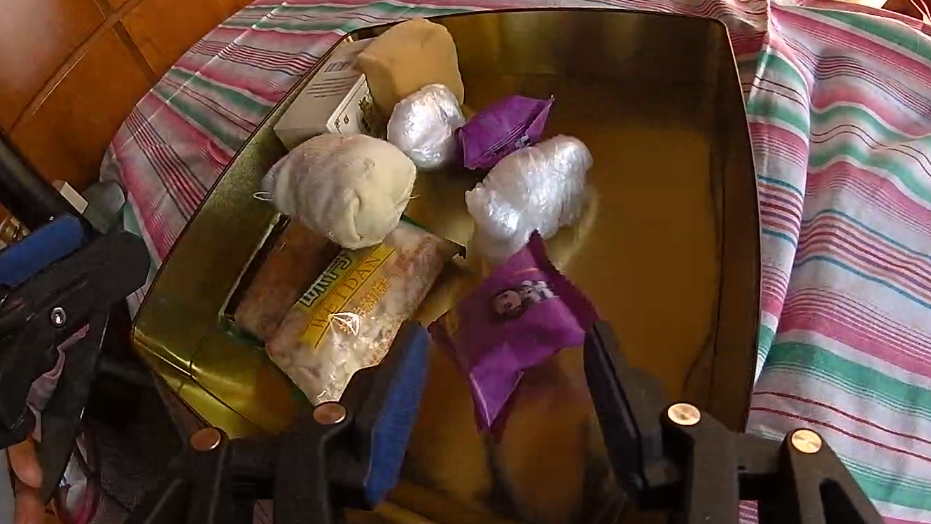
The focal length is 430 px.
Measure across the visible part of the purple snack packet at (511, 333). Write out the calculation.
True size ≈ 3.8 cm
Edges: (472, 292), (540, 364)
Size in the image = sqrt((540 - 472)^2 + (364 - 292)^2) = 99 px
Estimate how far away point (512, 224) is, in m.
0.18
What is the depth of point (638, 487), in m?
0.06
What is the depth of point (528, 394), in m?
0.17
